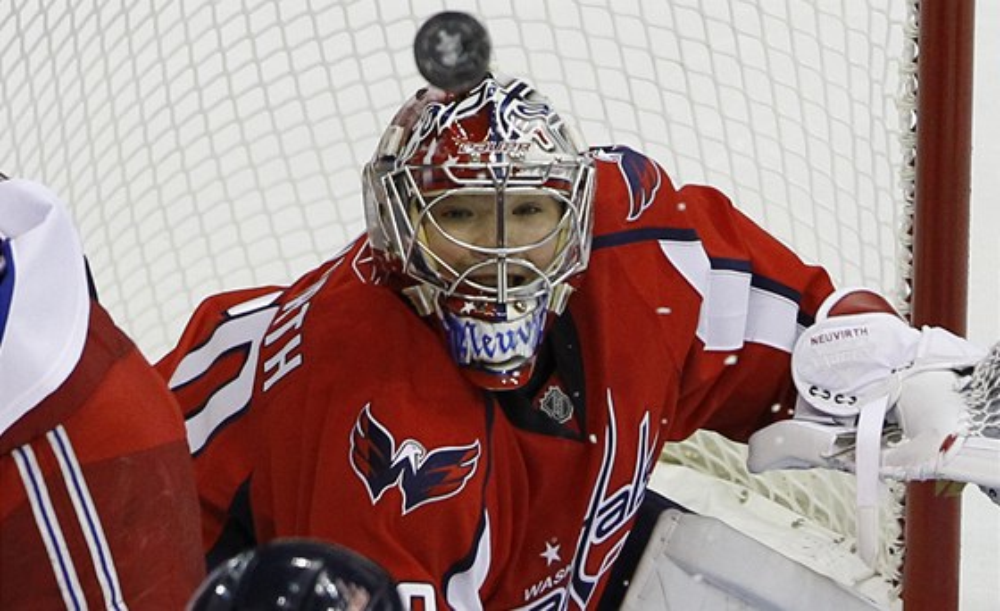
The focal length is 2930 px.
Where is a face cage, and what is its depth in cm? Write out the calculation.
Position in the image: (502, 252)
Edge pixels: (384, 229), (590, 227)
Size in the image = √((590 − 384)² + (229 − 227)²) = 206 px
Actual size ≈ 20.0 cm
Distance = focal length × actual size / size in the image = 2930 × 20.0 / 206 = 284.5 cm
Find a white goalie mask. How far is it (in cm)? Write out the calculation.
Position in the image: (483, 220)
Edge pixels: (468, 92), (504, 388)
Size in the image = √((504 − 468)² + (388 − 92)²) = 298 px
Actual size ≈ 29.1 cm
Distance = focal length × actual size / size in the image = 2930 × 29.1 / 298 = 286.1 cm
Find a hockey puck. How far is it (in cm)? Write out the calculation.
Position in the image: (452, 50)
Edge pixels: (440, 13), (466, 90)
Size in the image = √((466 − 440)² + (90 − 13)²) = 81 px
Actual size ≈ 7.8 cm
Distance = focal length × actual size / size in the image = 2930 × 7.8 / 81 = 282.1 cm
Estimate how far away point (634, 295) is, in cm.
302.6
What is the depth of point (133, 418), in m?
2.407
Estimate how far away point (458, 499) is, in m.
2.833
